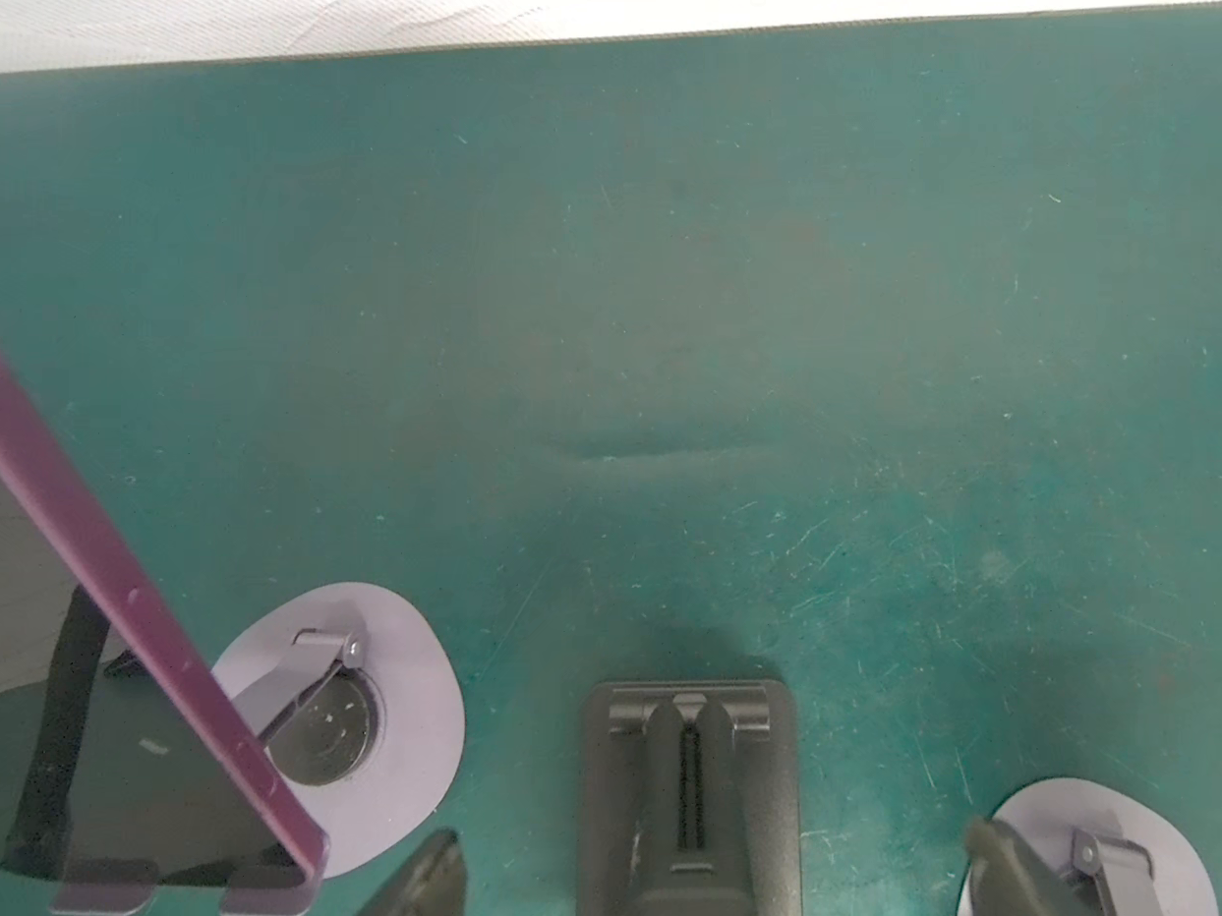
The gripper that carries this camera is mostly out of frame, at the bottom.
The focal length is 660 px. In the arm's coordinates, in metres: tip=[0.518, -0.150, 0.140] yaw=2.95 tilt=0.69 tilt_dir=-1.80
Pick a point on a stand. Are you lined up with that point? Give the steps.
Stand: pixel (690, 815)
Going straight down, the gripper lands at: (701, 877)
Gap right in the image ~ 0.000 m
Gap up in the image ~ -0.004 m
Image right, in the arm's axes = (cos(yaw), sin(yaw)) = (cos(2.95), sin(2.95)) = (-0.982, 0.190)
Image up, in the arm's axes = (-sin(yaw), cos(yaw)) = (-0.190, -0.982)
Move = gap right * image right + gap up * image up = 0.000 * (-0.982, 0.190) + (-0.004) * (-0.190, -0.982) = (0.001, 0.004) m
New position = tip + move = (0.518, -0.150) + (0.001, 0.004) = (0.519, -0.146) m
Length of the move = sqrt(0.001**2 + 0.004**2) = 0.004 m
Lined up (within 0.02 m)? 0.004 < 0.02, so yes
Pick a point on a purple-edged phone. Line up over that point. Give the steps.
Purple-edged phone: pixel (31, 540)
Going straight down, the gripper lands at: (701, 877)
Gap right in the image ~ -0.084 m
Gap up in the image ~ 0.043 m
Image right, in the arm's axes = (cos(yaw), sin(yaw)) = (cos(2.95), sin(2.95)) = (-0.982, 0.190)
Image up, in the arm's axes = (-sin(yaw), cos(yaw)) = (-0.190, -0.982)
Move = gap right * image right + gap up * image up = -0.084 * (-0.982, 0.190) + 0.043 * (-0.190, -0.982) = (0.074, -0.058) m
New position = tip + move = (0.518, -0.150) + (0.074, -0.058) = (0.592, -0.208) m
Length of the move = sqrt(0.074**2 + (-0.058)**2) = 0.094 m
Lined up before the move (within 0.02 m)? 0.094 >= 0.02, so no
